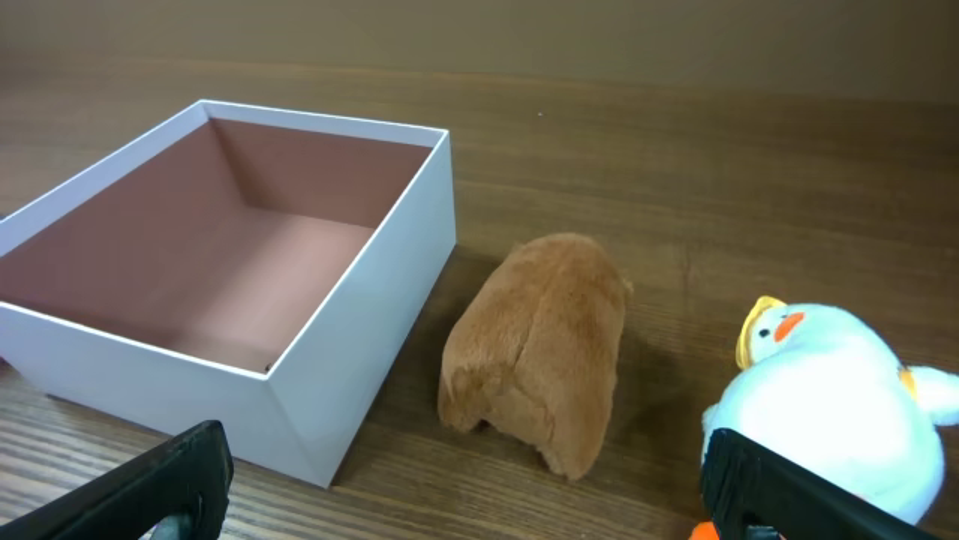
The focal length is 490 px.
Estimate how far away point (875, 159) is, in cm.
43.3
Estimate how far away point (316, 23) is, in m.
0.60
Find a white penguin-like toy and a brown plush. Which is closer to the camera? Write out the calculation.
White penguin-like toy: at (844, 410), depth: about 17.0 cm
Brown plush: at (531, 353), depth: about 19.5 cm
Compare the depths: 17.0 < 19.5
Closer to the camera: white penguin-like toy
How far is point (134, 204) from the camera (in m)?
0.30
